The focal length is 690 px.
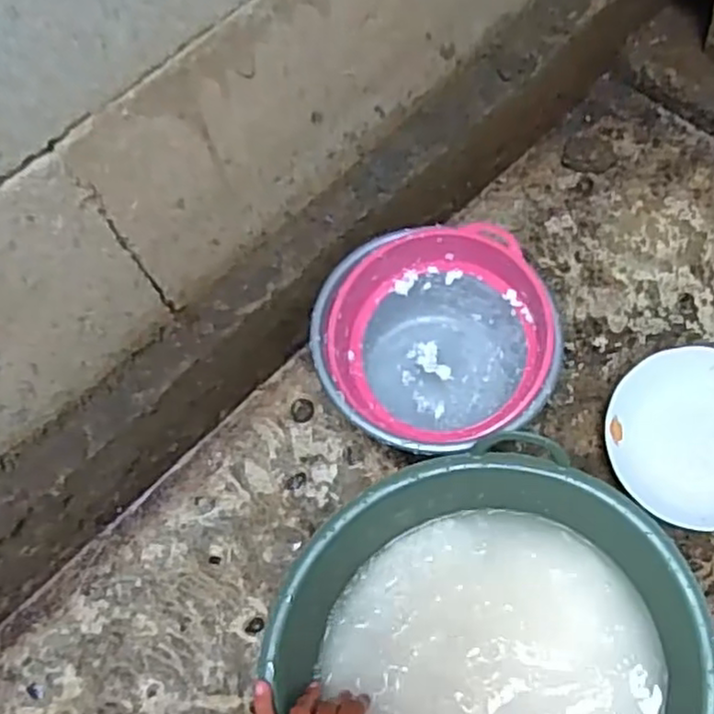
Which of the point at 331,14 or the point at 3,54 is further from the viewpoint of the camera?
the point at 331,14

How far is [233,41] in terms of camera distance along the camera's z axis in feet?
1.856

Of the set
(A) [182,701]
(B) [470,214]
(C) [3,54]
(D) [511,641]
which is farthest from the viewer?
(B) [470,214]

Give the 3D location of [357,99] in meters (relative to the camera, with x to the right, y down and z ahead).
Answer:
(0.011, -0.220, 0.687)

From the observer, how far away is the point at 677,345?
74.1 cm

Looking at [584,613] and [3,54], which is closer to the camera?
[3,54]

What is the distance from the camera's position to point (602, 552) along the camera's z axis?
0.579m

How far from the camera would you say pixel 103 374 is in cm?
65.8

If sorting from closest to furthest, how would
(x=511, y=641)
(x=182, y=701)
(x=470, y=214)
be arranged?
(x=511, y=641) < (x=182, y=701) < (x=470, y=214)

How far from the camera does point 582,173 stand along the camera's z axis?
2.805 ft

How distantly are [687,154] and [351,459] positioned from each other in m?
0.557

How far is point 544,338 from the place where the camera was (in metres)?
0.665

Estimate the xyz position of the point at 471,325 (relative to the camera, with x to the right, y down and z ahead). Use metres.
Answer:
(0.125, -0.026, 0.720)

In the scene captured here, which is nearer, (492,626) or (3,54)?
(3,54)

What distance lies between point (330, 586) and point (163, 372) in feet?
0.805

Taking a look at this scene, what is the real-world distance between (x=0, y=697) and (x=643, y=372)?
0.710m

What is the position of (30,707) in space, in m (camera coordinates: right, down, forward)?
(-0.302, 0.337, 0.665)

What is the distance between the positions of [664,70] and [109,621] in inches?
34.78

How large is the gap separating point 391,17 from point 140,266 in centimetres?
29.9

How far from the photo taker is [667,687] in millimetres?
507

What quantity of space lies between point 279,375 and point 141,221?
9.33 inches

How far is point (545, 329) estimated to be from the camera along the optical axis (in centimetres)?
66.7

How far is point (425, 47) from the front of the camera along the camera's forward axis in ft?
2.331
